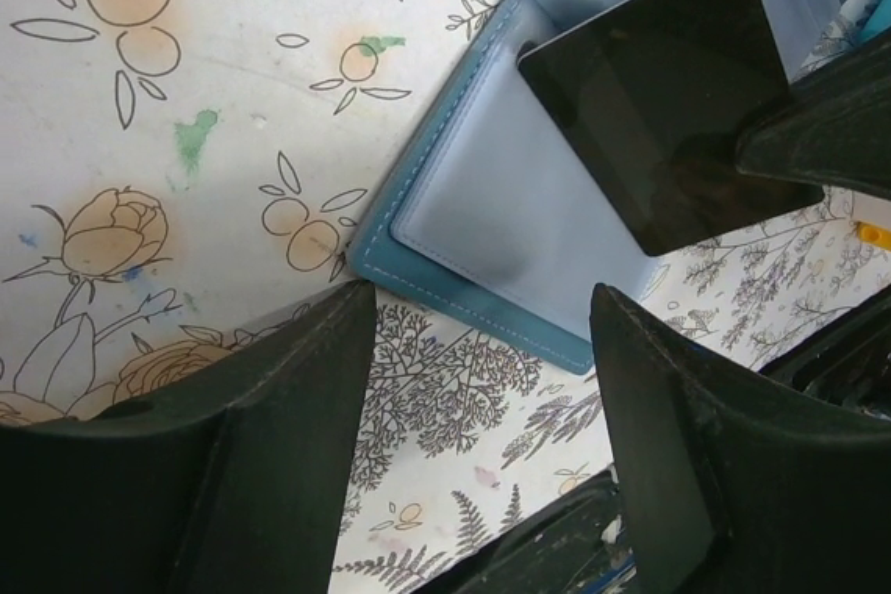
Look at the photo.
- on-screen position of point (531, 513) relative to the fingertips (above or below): Below.
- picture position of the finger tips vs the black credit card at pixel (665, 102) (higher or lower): Lower.
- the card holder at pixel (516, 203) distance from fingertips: 2.5 cm.
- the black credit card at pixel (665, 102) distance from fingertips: 6.6 cm.
